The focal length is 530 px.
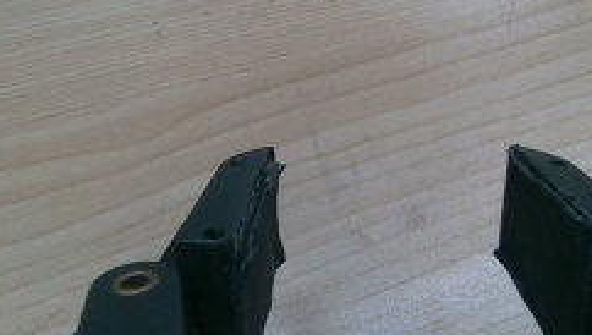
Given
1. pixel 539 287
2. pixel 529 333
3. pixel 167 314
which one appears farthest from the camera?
pixel 529 333

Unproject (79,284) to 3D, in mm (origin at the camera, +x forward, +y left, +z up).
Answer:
(146, 57, -31)

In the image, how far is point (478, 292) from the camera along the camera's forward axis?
13.5cm

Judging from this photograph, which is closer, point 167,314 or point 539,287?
point 167,314

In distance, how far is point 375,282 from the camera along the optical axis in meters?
0.139

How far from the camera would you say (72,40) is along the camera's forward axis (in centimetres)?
19.2

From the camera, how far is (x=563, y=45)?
174 mm

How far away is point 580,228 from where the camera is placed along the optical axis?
0.232 ft

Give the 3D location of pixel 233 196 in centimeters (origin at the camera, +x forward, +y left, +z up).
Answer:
(8.6, 1.0, -0.5)

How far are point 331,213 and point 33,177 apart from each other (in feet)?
0.297

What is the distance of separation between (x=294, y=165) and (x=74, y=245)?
0.215 feet

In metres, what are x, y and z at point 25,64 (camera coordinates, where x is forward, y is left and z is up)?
(0.188, 0.093, 0.035)

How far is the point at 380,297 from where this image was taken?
13.7 centimetres

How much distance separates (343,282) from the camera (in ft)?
0.459

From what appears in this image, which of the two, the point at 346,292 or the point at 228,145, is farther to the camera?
the point at 228,145

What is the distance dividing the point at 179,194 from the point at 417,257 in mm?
70

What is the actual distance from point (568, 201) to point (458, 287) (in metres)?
0.066

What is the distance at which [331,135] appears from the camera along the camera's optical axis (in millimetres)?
163

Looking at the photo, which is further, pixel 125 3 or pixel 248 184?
pixel 125 3

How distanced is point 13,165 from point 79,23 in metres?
0.059

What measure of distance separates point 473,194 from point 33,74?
150mm

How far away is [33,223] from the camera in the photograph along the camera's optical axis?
0.513 feet

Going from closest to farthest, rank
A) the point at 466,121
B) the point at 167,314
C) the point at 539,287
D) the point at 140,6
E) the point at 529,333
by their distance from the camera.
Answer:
the point at 167,314
the point at 539,287
the point at 529,333
the point at 466,121
the point at 140,6
